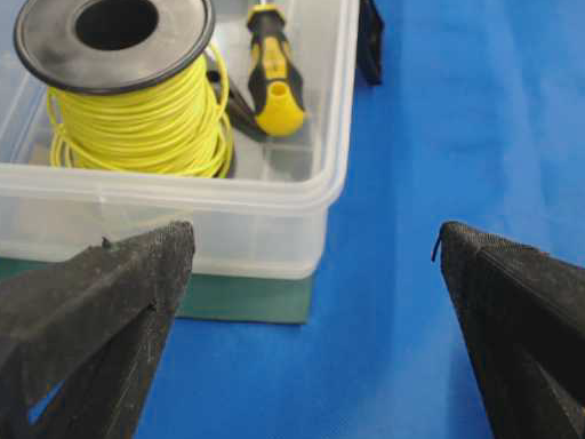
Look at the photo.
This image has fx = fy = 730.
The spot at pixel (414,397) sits 29 centimeters from the camera.
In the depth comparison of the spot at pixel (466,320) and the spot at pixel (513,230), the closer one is the spot at pixel (466,320).
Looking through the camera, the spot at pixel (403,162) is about 36 centimeters away.
